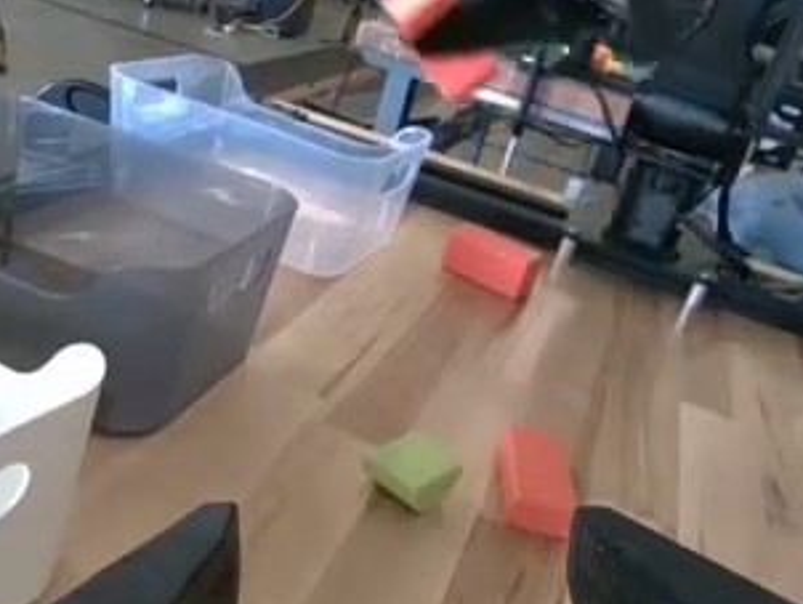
Side to side, the width of the red block at <533, 469> is about 3.3 centimetres.
Seen from the camera, the red block at <533, 469> lies at a depth of 39.3 centimetres.
